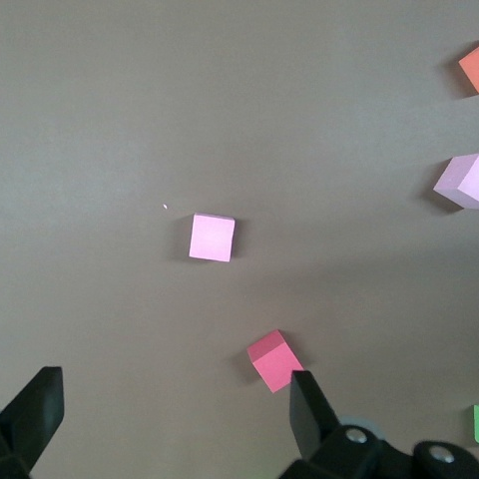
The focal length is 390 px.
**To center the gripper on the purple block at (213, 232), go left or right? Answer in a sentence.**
That's right.

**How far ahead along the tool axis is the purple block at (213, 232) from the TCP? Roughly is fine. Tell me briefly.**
41 cm in the pointing direction.

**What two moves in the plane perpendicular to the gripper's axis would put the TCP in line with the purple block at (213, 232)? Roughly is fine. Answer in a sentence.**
The gripper should go 3 cm to the right and 4 cm up.

